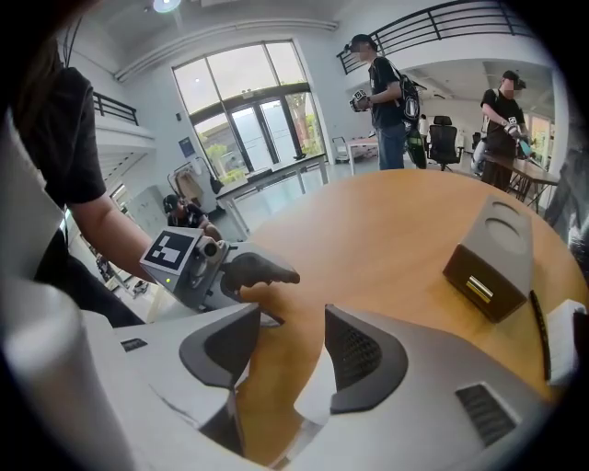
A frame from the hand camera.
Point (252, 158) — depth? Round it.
4.0 m
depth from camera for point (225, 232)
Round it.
3.0 m
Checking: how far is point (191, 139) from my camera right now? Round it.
2.8 m
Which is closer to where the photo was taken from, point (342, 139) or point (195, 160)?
point (195, 160)
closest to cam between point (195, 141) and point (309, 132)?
point (195, 141)
